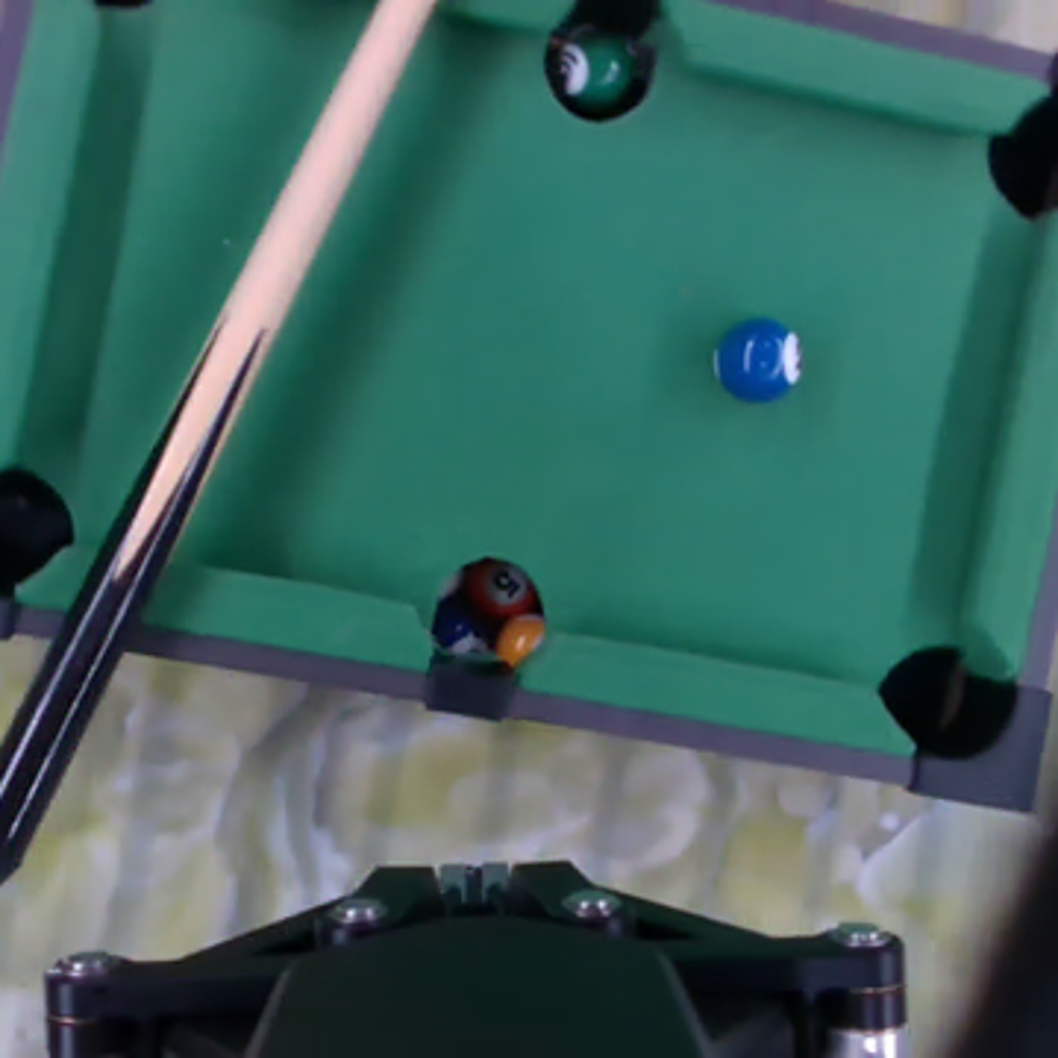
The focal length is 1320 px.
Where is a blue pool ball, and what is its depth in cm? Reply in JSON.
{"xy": [756, 354], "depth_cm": 39.4}
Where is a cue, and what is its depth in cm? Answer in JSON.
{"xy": [92, 642], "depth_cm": 36.8}
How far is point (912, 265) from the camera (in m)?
0.422
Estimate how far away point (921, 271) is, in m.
0.423
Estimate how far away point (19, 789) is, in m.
0.365
